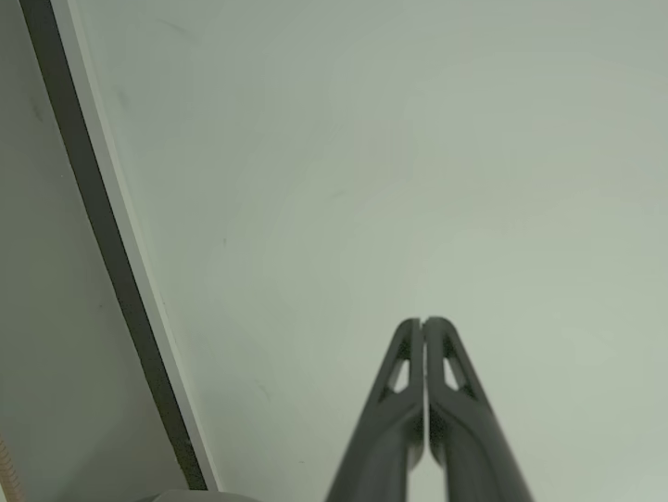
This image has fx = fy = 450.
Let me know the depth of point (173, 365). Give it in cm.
roughly 81.8 centimeters

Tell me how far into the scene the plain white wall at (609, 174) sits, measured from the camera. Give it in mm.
roughly 559 millimeters

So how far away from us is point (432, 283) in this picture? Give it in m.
roughly 0.672 meters

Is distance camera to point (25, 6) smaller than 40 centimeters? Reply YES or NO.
NO

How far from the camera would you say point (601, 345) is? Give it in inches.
roughly 25.7 inches

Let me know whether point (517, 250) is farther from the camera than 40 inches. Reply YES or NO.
NO

